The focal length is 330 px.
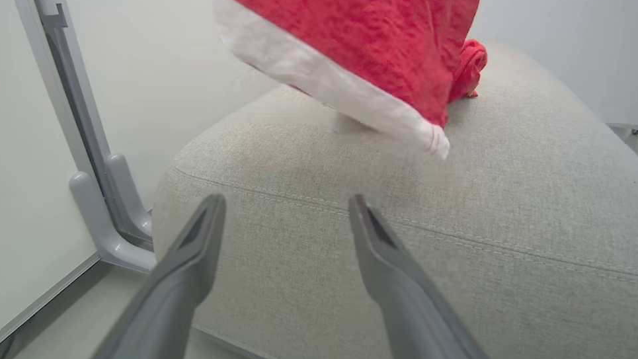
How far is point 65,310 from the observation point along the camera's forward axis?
1.809 ft

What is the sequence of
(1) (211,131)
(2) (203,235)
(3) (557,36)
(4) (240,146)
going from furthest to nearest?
(3) (557,36)
(1) (211,131)
(4) (240,146)
(2) (203,235)

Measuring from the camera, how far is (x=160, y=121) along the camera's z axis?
677mm

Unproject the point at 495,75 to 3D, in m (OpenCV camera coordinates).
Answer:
(0.293, -0.174, 0.550)

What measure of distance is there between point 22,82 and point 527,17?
1331mm

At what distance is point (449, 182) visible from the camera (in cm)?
28.5

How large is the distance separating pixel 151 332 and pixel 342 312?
0.26m

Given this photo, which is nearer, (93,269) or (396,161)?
(396,161)

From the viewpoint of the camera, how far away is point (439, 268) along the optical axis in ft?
0.84

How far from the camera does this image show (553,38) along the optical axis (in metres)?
1.07

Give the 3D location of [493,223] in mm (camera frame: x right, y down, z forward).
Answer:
(135, 34, 256)

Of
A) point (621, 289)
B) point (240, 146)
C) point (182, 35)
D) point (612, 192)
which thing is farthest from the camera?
point (182, 35)

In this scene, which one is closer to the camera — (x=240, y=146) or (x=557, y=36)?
(x=240, y=146)

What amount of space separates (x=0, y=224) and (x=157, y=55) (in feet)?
1.33

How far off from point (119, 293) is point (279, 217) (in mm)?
492

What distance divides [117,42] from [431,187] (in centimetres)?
58.3

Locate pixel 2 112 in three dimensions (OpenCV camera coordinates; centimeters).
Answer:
(-43.1, -9.3, 39.7)

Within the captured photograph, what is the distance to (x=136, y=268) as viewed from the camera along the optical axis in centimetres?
57.3

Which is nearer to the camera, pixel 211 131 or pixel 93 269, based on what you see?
pixel 211 131

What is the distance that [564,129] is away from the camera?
361 mm

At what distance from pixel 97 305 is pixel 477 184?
26.00 inches

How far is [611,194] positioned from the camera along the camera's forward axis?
0.887 feet

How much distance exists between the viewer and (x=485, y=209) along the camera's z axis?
264 millimetres
